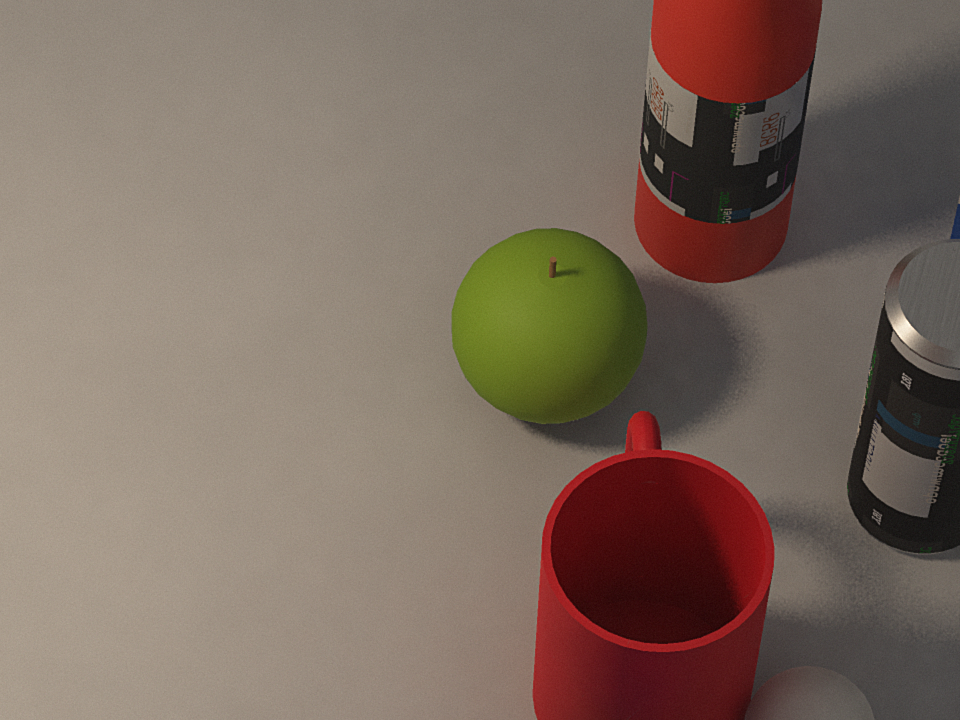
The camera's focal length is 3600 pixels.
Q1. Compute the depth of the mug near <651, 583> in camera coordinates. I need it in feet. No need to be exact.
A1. 4

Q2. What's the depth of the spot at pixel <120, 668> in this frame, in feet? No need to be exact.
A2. 4

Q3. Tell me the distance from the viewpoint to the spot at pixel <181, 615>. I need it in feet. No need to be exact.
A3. 4

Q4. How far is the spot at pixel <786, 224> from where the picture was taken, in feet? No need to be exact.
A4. 5

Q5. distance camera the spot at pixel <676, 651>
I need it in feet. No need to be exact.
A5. 4

